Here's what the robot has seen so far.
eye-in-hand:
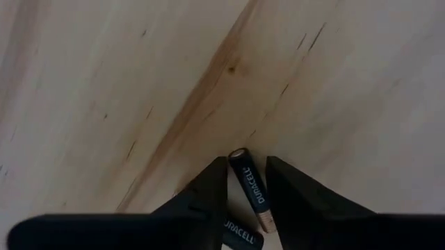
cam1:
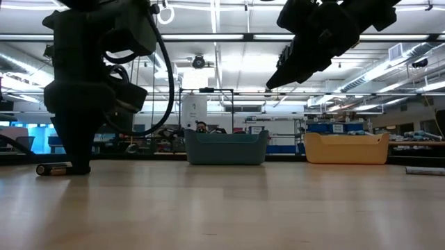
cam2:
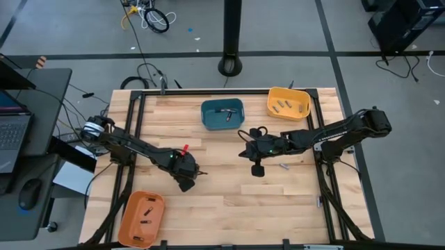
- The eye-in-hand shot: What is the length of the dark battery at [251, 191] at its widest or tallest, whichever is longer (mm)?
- 43 mm
